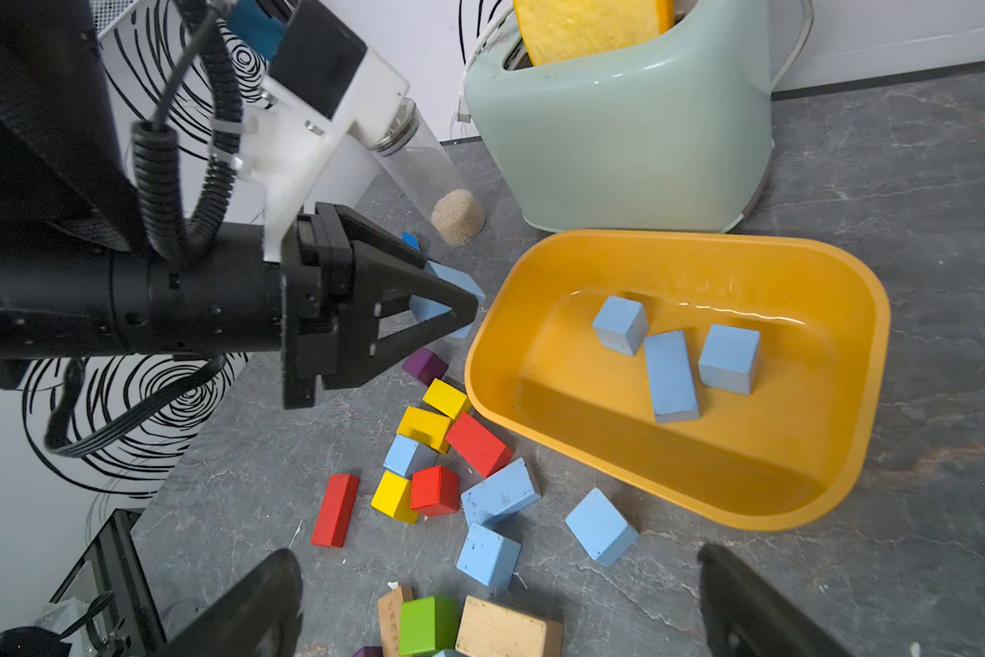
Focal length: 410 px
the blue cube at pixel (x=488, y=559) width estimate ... 4 centimetres
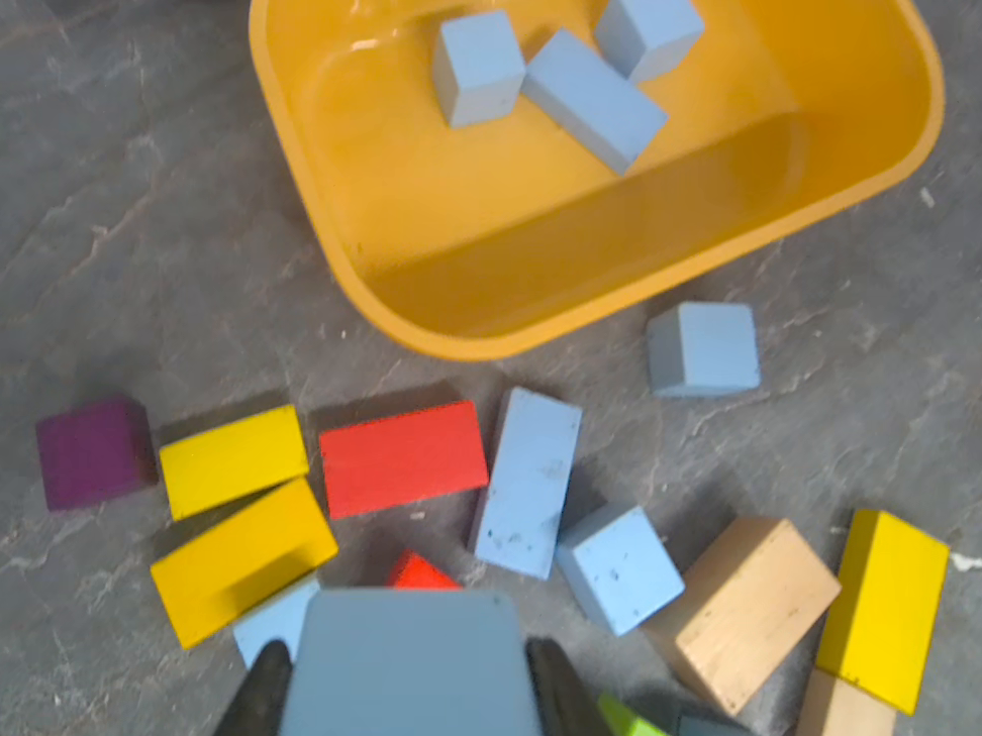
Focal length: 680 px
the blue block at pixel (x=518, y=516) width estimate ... 3 centimetres
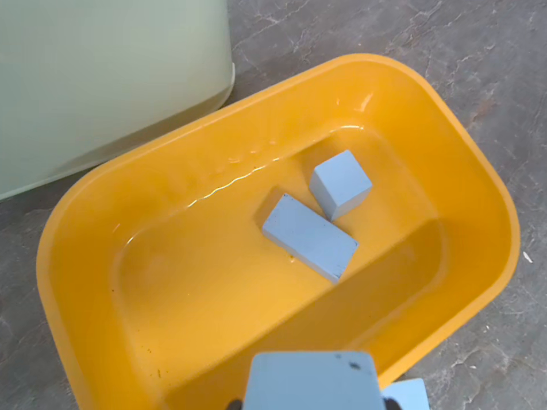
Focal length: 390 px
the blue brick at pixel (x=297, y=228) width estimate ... 3 centimetres
